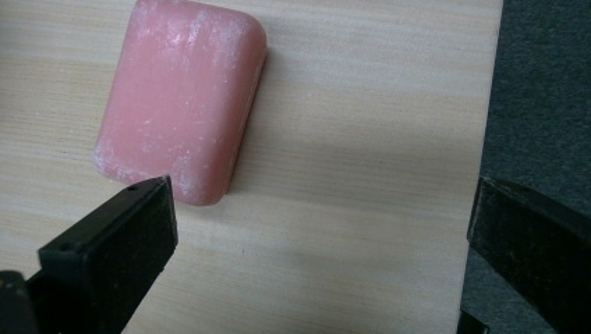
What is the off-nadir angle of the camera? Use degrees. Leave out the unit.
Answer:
8
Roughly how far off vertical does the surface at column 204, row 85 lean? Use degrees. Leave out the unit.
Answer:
89
